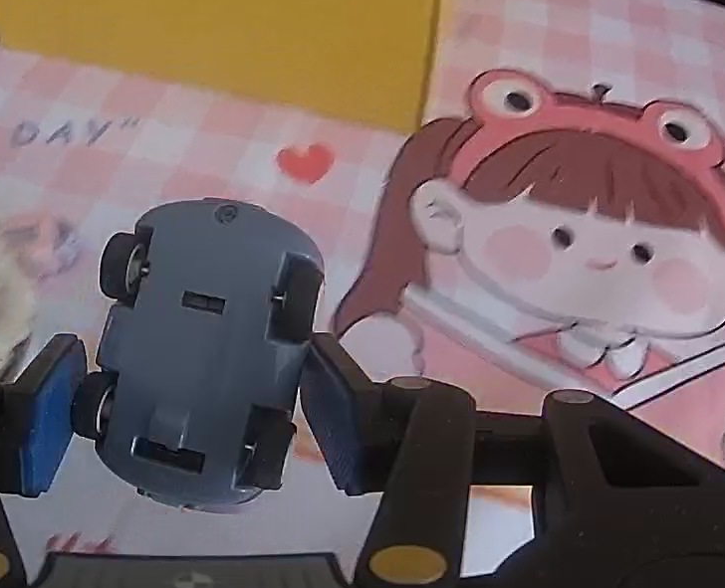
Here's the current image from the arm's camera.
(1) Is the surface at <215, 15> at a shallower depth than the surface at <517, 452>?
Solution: no
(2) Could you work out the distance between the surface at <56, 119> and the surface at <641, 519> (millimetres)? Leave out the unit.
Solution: 335
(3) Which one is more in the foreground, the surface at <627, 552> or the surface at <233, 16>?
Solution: surface at <627, 552>
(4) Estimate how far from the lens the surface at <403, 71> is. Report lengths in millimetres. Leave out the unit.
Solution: 309
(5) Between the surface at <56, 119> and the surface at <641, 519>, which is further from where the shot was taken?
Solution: surface at <56, 119>
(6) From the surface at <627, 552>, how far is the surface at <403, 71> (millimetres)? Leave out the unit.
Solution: 272
